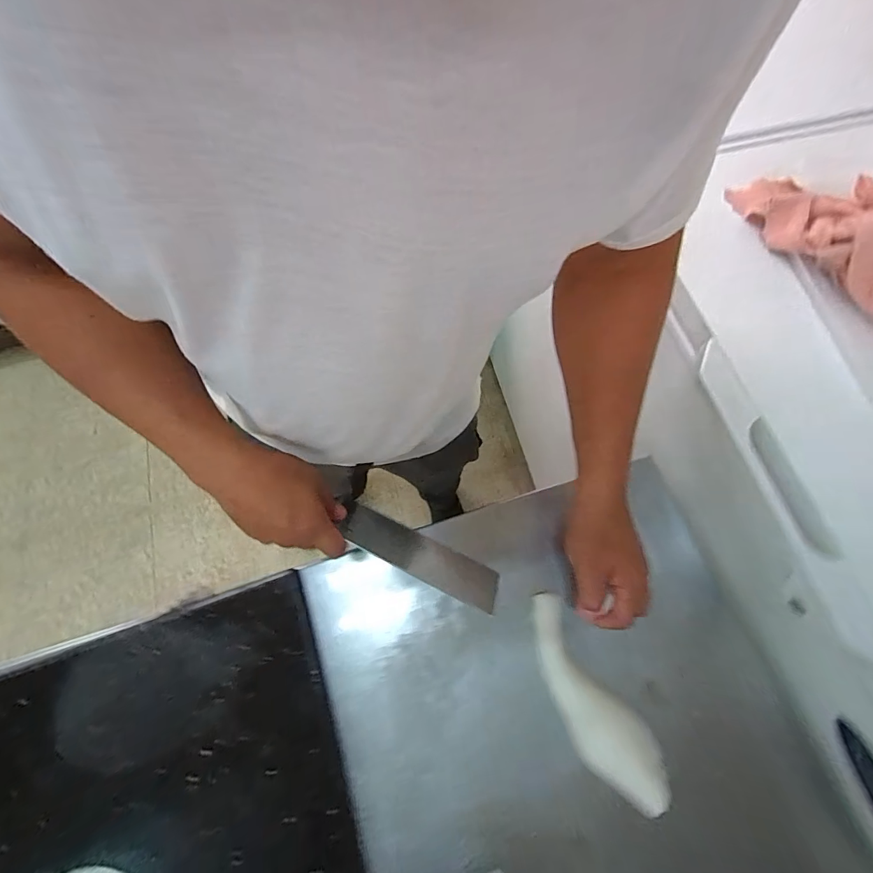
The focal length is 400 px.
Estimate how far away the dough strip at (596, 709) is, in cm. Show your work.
Opposite edges: (532, 610), (668, 810)
Physical size ~ 23.5 cm
Size in pixels = sqrt((668 - 532)**2 + (810 - 610)**2) = 242 px
Distance from the camera = focal length * physical size / size in pixels = 400 * 23.5 / 242 = 38.8 cm
